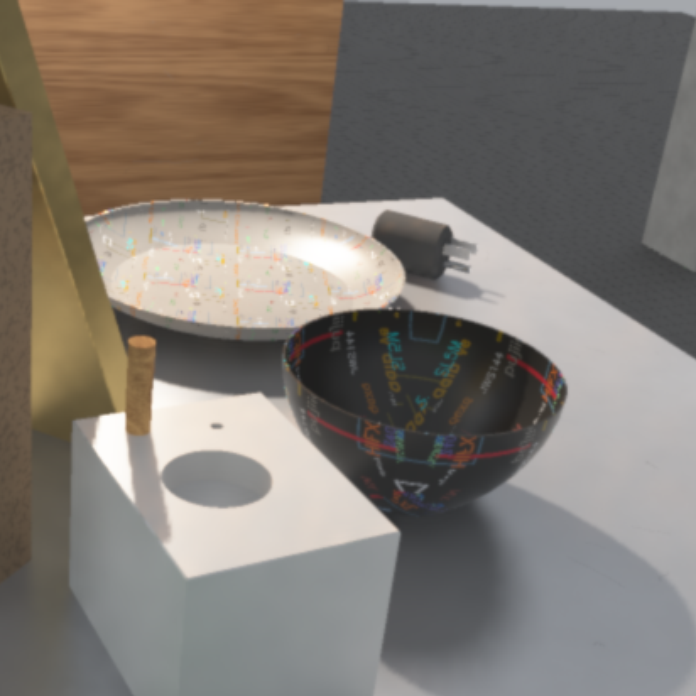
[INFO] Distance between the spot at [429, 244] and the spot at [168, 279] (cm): 15.7
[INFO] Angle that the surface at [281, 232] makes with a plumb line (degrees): 58
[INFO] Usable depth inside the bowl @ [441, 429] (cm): 5.0
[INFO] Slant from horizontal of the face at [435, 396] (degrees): 54
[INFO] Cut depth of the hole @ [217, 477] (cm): 1.2
